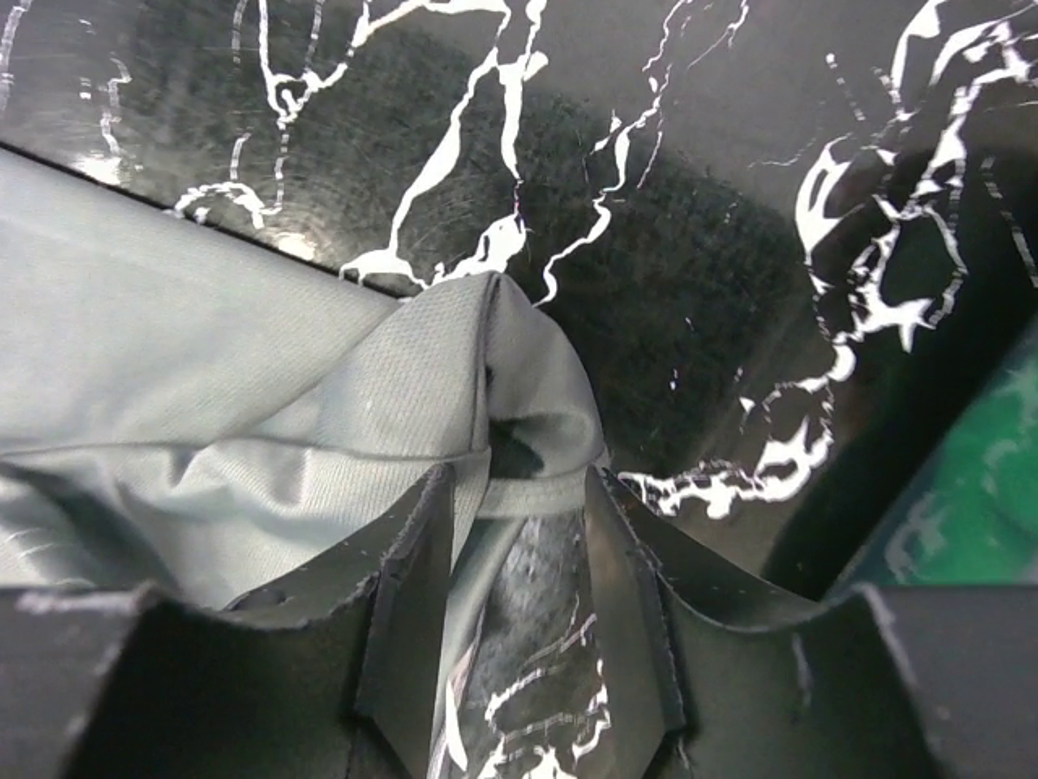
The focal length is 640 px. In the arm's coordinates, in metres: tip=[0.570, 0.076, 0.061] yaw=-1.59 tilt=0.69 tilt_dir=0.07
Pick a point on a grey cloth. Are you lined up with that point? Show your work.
Grey cloth: at (218, 406)
Spot straight below the gripper: (525, 452)
Error right in the image ≈ -0.098 m
Error up in the image ≈ 0.007 m
Image right, in the arm's axes = (cos(yaw), sin(yaw)) = (cos(-1.59), sin(-1.59)) = (-0.019, -1.000)
Image up, in the arm's axes = (-sin(yaw), cos(yaw)) = (1.000, -0.019)
Move = error right · image right + error up · image up = -0.098 · (-0.019, -1.000) + 0.007 · (1.000, -0.019) = (0.009, 0.098) m
New position = tip + move = (0.570, 0.076) + (0.009, 0.098) = (0.579, 0.174) m
Distance to move = √(0.009² + 0.098²) = 0.098 m
Lined up (within 0.02 m)? 0.098 ≥ 0.02, so no
